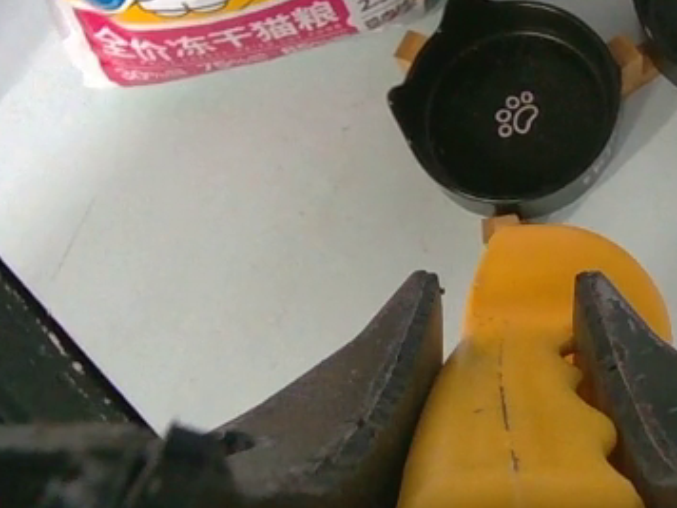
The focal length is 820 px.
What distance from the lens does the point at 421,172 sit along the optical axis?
0.520 meters

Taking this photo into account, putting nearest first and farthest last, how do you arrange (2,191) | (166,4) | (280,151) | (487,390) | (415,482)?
(415,482) < (487,390) < (166,4) < (280,151) < (2,191)

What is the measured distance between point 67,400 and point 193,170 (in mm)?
163

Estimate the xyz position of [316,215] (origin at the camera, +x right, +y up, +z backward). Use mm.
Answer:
(-12, 25, -539)

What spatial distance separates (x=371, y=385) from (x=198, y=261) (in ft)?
1.549

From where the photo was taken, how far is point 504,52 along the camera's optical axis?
0.495 meters

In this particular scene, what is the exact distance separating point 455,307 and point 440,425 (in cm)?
40.9

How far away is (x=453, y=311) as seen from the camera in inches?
19.37

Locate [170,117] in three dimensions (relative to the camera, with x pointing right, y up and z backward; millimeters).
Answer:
(-112, 95, -593)

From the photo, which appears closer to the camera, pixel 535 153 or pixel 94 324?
pixel 535 153

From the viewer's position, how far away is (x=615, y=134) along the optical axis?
0.442 meters

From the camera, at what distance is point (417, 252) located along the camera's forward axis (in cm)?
50.9

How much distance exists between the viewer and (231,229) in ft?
1.826

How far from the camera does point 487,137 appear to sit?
48.4 cm

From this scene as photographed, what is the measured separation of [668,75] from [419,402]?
0.414m

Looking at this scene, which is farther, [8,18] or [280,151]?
[8,18]

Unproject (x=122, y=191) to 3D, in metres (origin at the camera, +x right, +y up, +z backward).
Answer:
(-0.141, 0.044, -0.591)

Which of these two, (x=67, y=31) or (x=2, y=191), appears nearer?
(x=67, y=31)

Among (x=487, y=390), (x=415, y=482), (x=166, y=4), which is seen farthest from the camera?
(x=166, y=4)

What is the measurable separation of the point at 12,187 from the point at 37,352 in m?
0.122

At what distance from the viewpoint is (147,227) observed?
0.578 meters

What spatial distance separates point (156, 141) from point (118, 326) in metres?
0.126

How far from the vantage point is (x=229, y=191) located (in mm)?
564
